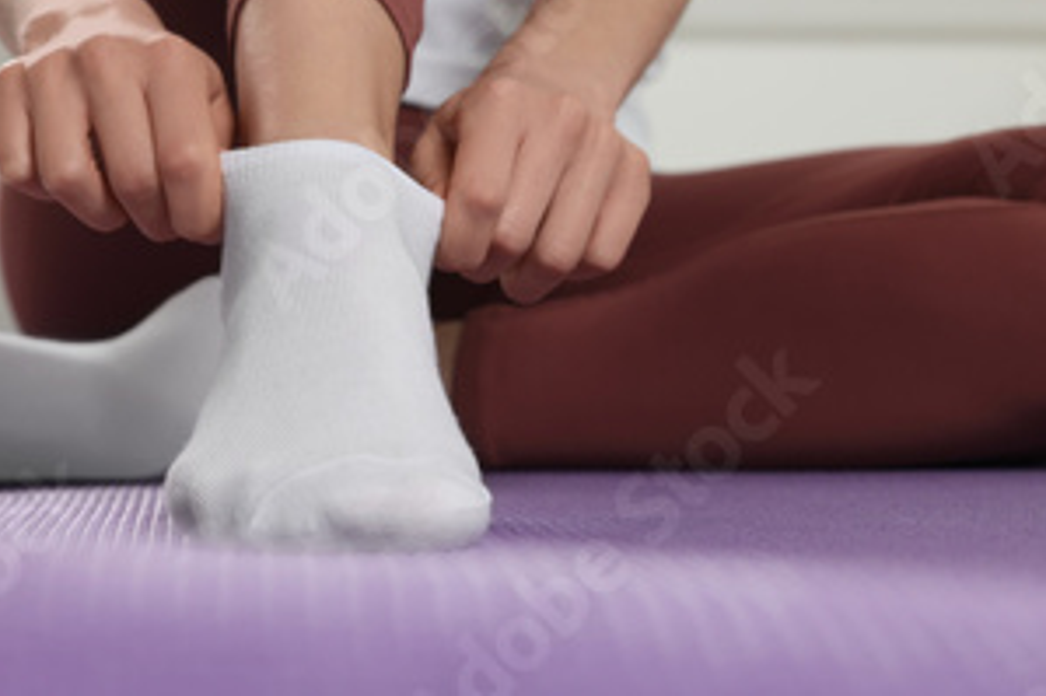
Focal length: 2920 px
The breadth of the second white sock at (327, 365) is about 0.09 m.
